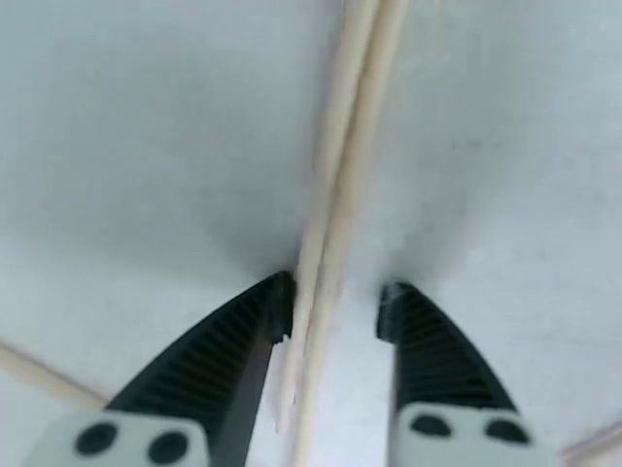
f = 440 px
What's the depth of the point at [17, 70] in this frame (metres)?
0.117m
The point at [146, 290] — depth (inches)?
5.9in
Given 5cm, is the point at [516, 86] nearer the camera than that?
no
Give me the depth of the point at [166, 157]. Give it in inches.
5.0in
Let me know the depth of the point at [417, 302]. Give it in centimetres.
11.8cm
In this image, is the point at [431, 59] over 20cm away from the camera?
no
